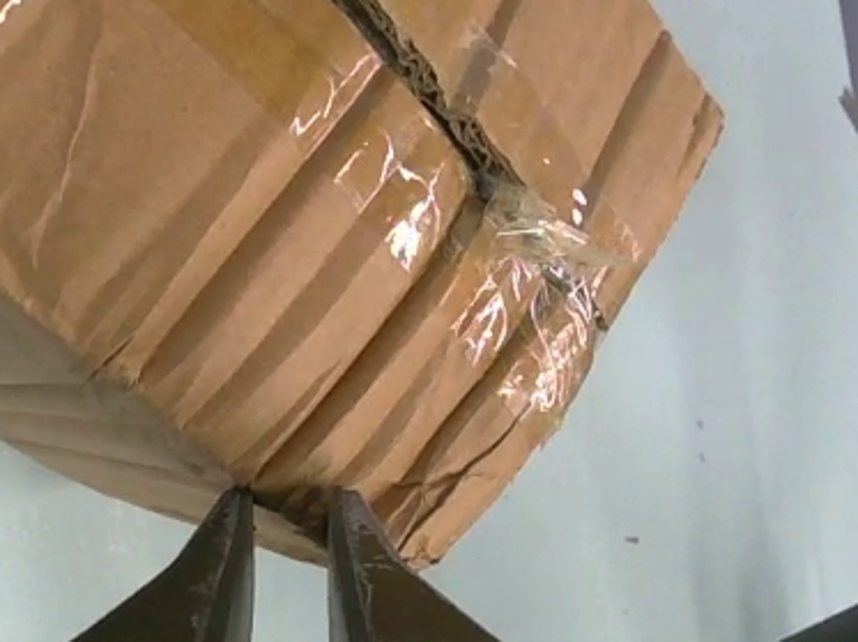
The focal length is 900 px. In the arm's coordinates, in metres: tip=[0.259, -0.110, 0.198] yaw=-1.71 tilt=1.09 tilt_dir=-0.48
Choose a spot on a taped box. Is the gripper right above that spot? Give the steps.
Taped box: at (256, 155)
Where the gripper would land: (286, 489)
Offset right in the image: about -0.013 m
Offset up in the image: about 0.051 m
Image right, in the arm's axes = (cos(yaw), sin(yaw)) = (cos(-1.71), sin(-1.71)) = (-0.139, -0.990)
Image up, in the arm's axes = (-sin(yaw), cos(yaw)) = (0.990, -0.139)
Move = offset right * image right + offset up * image up = -0.013 * (-0.139, -0.990) + 0.051 * (0.990, -0.139) = (0.052, 0.006) m
New position = tip + move = (0.259, -0.110) + (0.052, 0.006) = (0.311, -0.104) m
Length of the move = sqrt(0.052^2 + 0.006^2) = 0.052 m
Lined up (within 0.02 m)? 0.052 >= 0.02, so no
